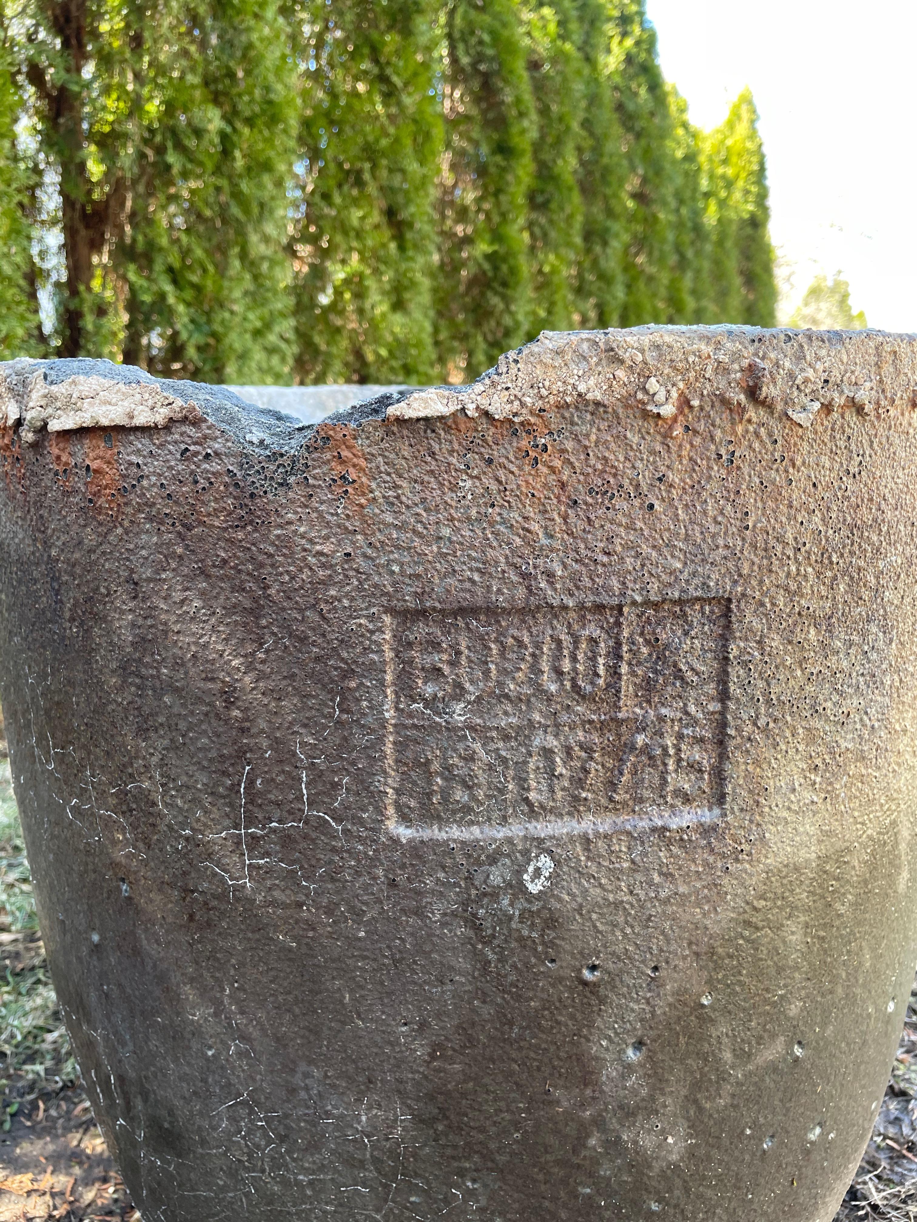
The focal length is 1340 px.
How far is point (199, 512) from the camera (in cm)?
55.4
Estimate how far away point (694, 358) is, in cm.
54.4
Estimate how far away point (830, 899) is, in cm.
59.5
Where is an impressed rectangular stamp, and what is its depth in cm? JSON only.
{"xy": [555, 719], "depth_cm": 55.3}
